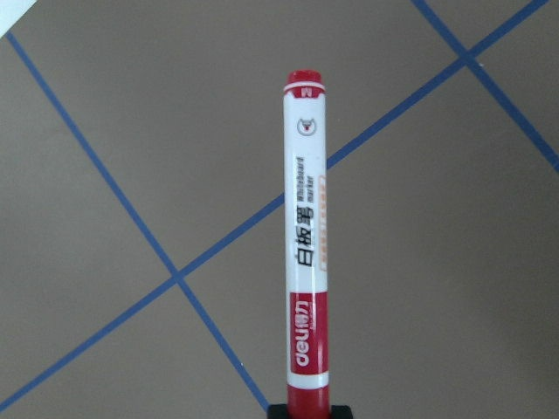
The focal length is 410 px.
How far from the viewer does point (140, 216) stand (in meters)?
0.475

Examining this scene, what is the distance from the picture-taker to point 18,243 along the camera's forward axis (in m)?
0.504

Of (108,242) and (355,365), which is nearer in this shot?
(355,365)

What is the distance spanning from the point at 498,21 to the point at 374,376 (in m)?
0.371

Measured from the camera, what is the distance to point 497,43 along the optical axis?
0.386 m

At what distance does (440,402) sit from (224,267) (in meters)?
0.262

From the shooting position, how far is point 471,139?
0.394 m

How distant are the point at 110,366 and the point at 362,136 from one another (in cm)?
39.5

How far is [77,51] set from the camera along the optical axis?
476mm

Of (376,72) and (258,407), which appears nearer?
(376,72)

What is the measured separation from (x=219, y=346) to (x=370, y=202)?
23.0cm

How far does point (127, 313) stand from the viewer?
48.1 centimetres

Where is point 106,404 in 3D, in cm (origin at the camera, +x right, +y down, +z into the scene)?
(-20.7, 23.1, 48.3)

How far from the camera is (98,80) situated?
47.3 cm

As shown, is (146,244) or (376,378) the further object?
(146,244)

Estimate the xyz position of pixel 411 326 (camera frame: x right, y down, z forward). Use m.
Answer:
(0.133, 0.116, 0.409)

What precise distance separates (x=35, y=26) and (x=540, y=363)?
0.662 metres

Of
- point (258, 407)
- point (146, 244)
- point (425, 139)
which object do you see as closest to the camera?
point (425, 139)

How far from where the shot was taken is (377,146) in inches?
16.30

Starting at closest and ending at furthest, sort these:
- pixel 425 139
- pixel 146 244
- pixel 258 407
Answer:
pixel 425 139 < pixel 258 407 < pixel 146 244

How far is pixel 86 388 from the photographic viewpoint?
1.604ft

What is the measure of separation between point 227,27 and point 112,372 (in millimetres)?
421

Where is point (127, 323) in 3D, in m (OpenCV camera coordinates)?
(-0.179, 0.133, 0.480)
